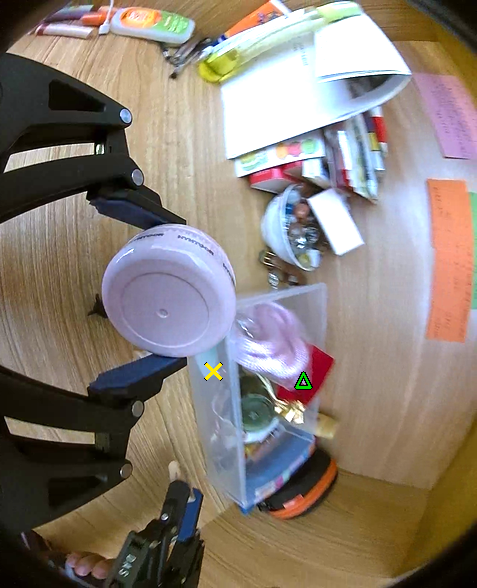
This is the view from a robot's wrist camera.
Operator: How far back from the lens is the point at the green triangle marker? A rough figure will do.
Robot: Around 17 cm.
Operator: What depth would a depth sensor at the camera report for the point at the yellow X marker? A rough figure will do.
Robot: The camera is 18 cm from the point at the yellow X marker.
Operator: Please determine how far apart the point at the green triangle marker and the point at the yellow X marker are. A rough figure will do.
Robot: Roughly 7 cm in a straight line.
